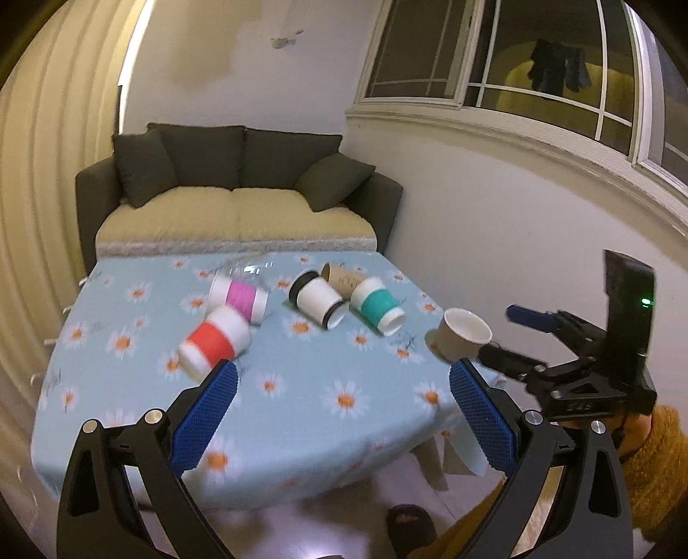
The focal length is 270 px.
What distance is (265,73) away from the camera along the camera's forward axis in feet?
3.59

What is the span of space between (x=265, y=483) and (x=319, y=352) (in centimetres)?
21.9

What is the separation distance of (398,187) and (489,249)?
49.9cm

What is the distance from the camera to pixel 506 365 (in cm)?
15.6

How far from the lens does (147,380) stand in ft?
0.88

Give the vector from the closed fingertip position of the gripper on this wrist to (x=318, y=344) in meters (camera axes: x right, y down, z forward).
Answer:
(-0.044, 0.056, 0.293)

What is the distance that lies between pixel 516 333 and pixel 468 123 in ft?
2.42

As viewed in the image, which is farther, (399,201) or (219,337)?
(399,201)

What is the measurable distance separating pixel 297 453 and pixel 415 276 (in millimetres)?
951

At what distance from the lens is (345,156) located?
1.23 meters

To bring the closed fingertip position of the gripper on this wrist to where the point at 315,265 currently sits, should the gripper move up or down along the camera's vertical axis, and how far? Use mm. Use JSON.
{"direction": "up", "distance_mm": 91}

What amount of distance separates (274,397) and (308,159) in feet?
4.25

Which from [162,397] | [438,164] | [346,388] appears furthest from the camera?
[438,164]

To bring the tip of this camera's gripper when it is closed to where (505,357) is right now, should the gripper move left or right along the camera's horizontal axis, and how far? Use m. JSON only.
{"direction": "right", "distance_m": 0.113}

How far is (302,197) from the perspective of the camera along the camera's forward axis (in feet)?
4.07

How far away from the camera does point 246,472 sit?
0.729 feet

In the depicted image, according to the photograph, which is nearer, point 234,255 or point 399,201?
point 234,255

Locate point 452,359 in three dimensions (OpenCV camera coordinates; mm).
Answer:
(190, 128, 439)

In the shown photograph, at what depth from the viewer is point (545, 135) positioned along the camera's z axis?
514mm

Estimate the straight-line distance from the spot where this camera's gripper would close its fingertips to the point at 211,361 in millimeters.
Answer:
237

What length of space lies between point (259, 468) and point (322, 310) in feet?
0.89

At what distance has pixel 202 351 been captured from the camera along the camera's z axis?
28.5cm

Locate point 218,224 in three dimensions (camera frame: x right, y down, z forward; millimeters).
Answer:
(-461, -231, 863)

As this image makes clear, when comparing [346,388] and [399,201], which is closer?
[346,388]

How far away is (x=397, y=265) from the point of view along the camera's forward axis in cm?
119.9

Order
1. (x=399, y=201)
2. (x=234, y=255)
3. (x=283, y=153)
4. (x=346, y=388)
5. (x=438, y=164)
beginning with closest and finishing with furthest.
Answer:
1. (x=346, y=388)
2. (x=234, y=255)
3. (x=438, y=164)
4. (x=399, y=201)
5. (x=283, y=153)

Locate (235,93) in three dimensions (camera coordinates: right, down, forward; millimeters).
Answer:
(-619, -1090, 1101)
